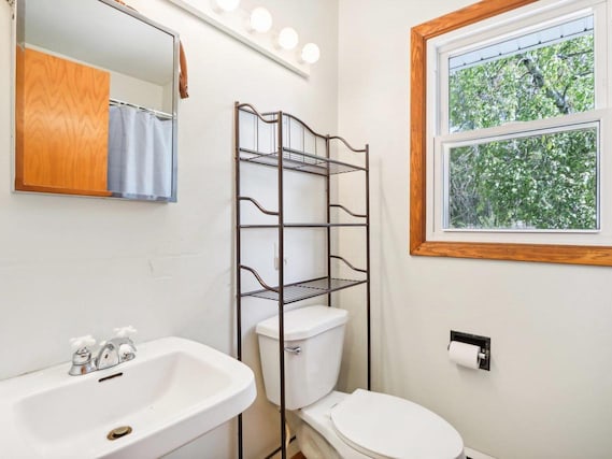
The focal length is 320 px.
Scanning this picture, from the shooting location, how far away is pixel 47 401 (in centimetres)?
78

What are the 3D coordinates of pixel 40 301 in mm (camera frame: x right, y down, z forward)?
(-696, 190, 867)

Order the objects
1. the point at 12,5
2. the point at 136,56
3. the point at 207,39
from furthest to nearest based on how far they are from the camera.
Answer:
the point at 207,39 → the point at 136,56 → the point at 12,5

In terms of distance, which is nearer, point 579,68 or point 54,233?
point 54,233

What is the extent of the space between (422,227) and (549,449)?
3.37 feet

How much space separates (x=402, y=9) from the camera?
161 centimetres

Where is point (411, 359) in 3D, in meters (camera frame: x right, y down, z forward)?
(0.53, 0.66, 1.59)

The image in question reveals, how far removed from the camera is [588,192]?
4.00ft

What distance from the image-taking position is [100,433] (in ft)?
2.77

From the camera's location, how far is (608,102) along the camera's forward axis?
1.16 meters

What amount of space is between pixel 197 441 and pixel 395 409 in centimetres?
74

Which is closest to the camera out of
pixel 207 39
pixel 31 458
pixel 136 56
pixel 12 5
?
pixel 31 458

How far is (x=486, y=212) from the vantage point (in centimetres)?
145

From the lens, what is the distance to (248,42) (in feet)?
4.41

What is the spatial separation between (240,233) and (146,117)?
52 cm

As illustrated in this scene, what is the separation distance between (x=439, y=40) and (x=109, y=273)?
171 centimetres

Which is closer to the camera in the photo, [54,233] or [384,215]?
[54,233]

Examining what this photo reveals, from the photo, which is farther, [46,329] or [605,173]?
[605,173]

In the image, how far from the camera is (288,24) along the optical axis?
5.14ft

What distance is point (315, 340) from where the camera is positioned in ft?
4.40

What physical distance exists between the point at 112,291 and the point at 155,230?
0.73 feet

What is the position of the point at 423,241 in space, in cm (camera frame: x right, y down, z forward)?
(59, 6, 156)

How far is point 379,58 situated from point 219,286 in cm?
142
